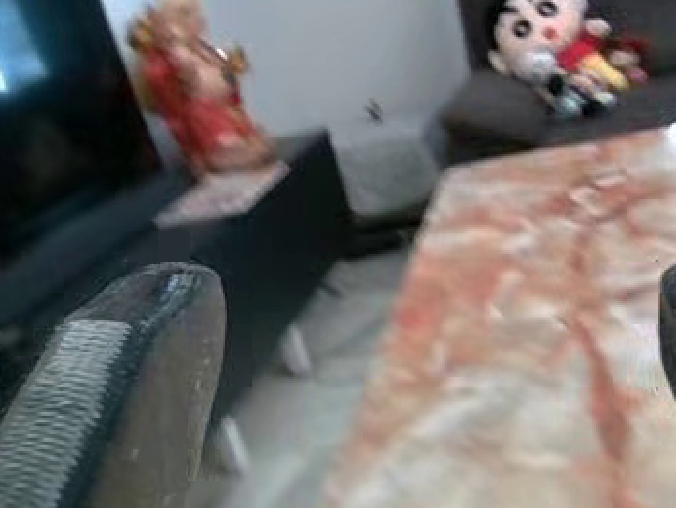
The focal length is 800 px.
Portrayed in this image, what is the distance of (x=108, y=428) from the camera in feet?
0.210

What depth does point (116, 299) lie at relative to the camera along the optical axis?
0.086m

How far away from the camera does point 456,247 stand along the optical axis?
66.7 centimetres

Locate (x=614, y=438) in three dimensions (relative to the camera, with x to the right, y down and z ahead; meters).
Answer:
(0.136, 0.090, 0.385)

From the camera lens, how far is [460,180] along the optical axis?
84.5cm

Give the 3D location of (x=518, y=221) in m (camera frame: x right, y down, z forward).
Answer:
(0.157, -0.029, 0.680)

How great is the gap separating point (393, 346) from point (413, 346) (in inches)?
0.58

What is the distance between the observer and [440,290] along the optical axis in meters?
0.596

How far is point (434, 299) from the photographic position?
22.98 inches

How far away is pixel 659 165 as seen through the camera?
716mm

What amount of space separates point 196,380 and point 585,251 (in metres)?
0.536

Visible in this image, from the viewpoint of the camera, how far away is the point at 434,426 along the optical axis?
17.18 inches

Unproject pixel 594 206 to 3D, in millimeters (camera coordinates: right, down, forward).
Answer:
(219, -41, 664)

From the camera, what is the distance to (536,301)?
1.758ft
